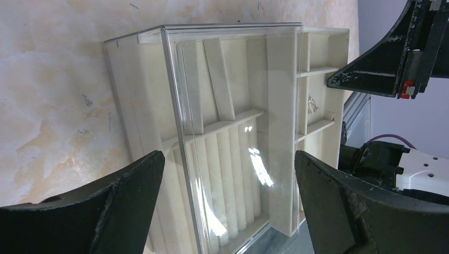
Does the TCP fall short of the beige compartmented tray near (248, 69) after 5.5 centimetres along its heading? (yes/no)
Yes.
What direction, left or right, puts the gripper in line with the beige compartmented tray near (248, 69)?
The beige compartmented tray near (248, 69)? right.
